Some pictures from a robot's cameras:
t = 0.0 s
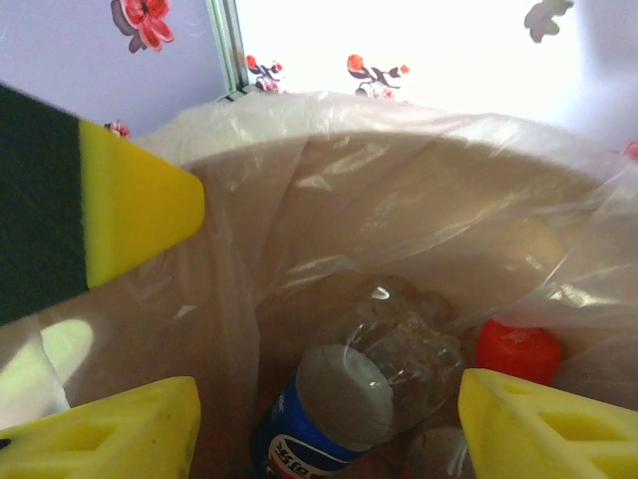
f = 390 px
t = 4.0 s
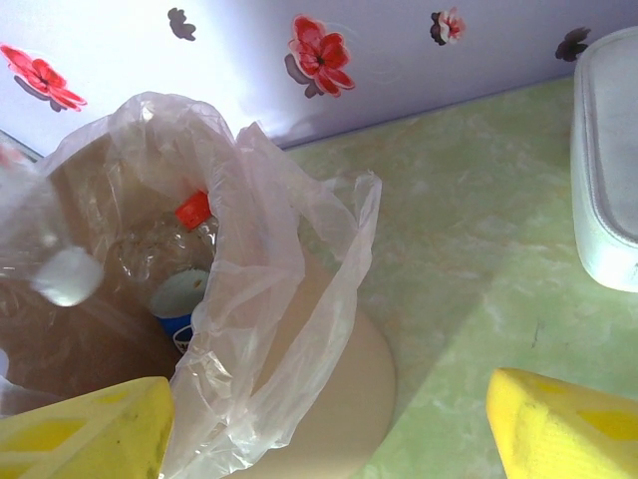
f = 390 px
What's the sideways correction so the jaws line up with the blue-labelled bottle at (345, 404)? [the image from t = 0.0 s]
0.8 cm right
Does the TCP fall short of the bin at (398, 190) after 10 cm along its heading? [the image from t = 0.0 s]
no
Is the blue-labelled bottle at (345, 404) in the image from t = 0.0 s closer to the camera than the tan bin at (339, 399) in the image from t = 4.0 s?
yes
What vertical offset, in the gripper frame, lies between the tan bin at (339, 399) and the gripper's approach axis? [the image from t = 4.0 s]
14.1 cm down
